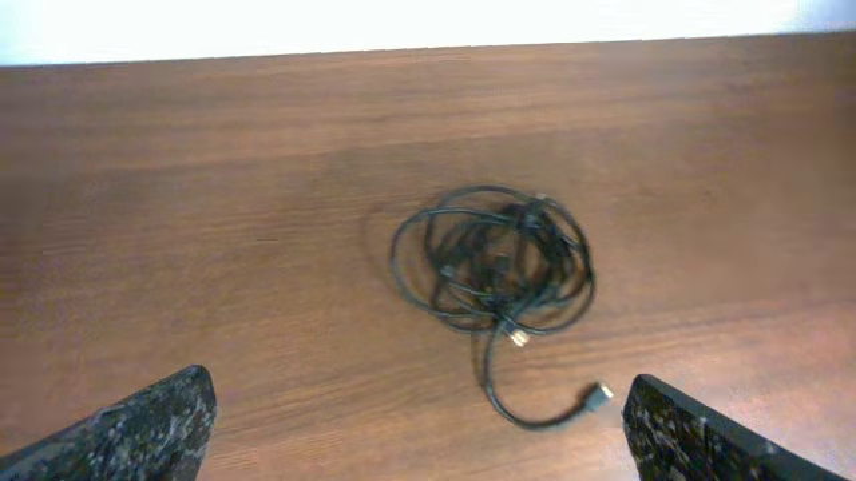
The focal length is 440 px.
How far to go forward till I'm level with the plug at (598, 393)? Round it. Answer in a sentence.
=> In the gripper's forward direction, the gap from the tips to the plug at (598, 393) measures 9 in.
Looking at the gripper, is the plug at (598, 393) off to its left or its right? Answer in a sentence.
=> The plug at (598, 393) is positioned to the gripper's right.
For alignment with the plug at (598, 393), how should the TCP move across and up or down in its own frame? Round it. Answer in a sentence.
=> To center the plug at (598, 393) on the tool axis, the gripper moves 6 in right and 9 in down.
